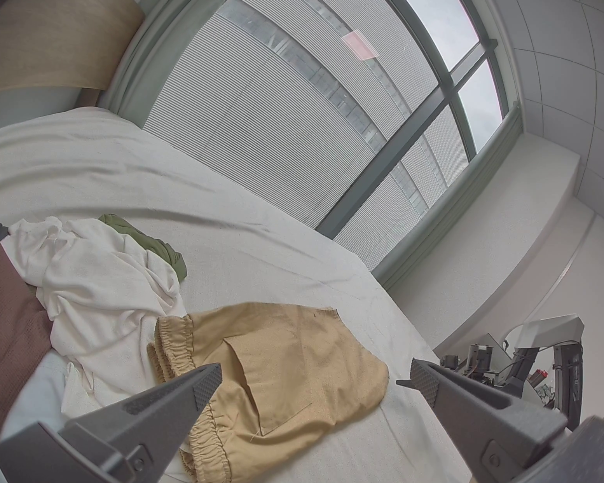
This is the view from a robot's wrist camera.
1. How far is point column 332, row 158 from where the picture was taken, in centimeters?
Somewhere near 132.2 cm.
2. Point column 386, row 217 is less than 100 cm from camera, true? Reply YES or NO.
NO
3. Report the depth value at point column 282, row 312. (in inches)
The depth is 13.1 in.
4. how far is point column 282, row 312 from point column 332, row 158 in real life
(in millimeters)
The distance is about 1230 mm.
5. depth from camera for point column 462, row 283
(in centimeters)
Its depth is about 151.2 cm.
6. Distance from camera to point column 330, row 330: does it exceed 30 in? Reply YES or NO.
NO
